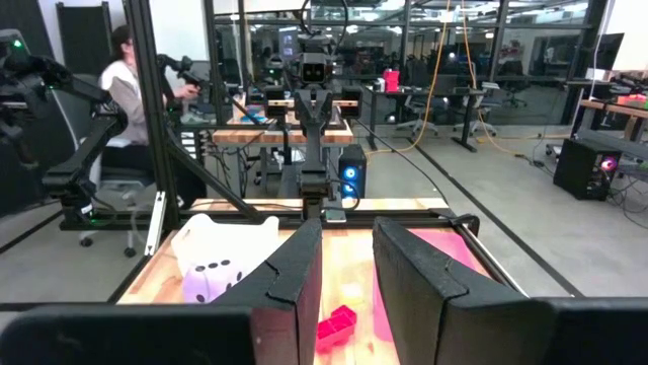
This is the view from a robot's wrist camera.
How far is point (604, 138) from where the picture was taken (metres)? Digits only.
2.862
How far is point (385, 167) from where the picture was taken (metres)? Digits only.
3.517
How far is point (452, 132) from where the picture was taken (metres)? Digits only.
4.600
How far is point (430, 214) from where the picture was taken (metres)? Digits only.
0.884
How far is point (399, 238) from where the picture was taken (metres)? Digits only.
0.088
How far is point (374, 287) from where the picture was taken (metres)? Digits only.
0.628
